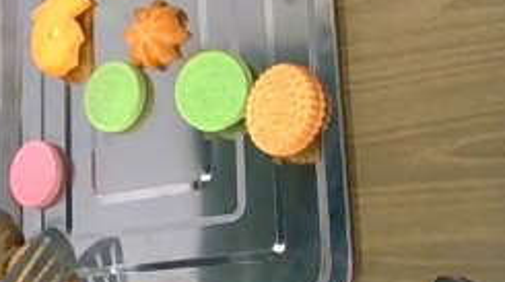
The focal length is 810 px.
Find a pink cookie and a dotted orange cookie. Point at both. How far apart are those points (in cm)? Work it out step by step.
Pink cookie: pixel (40, 165), depth: about 52.4 cm
Dotted orange cookie: pixel (287, 110), depth: about 41.2 cm
Offset across the image: about 15.0 cm
Depth offset = 52.4 - 41.2 = 11.2 cm
Straight-line distance = sqrt(offset across the image^2 + depth offset^2) = sqrt(15.0^2 + 11.2^2) = 18.7 cm
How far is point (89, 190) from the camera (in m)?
0.509
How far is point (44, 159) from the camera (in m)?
0.523
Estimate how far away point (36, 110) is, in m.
0.544
